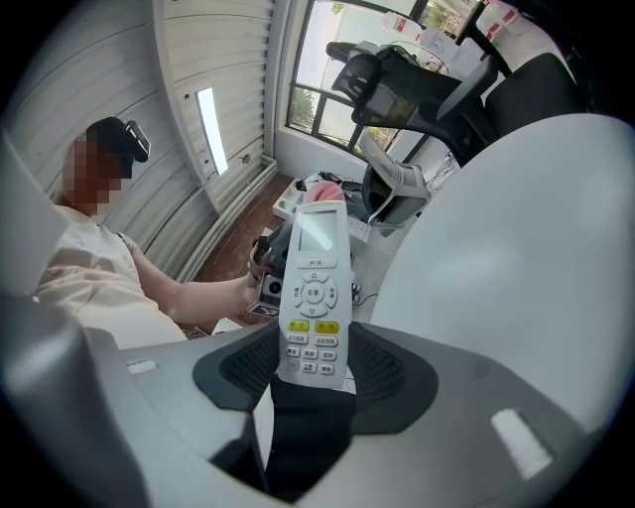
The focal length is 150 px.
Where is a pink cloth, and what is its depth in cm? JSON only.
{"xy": [324, 190], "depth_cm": 16.7}
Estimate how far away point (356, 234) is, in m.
2.980
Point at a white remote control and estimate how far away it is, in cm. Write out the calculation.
Pixel: (316, 306)
Edge pixels: (282, 293), (352, 295)
Size in pixels = √((352 − 282)² + (295 − 293)²) = 70 px
Actual size ≈ 4.7 cm
Depth = focal length × actual size ÷ size in pixels = 150 × 4.7 ÷ 70 = 10.1 cm
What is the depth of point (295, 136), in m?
2.987
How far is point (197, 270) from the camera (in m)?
2.515
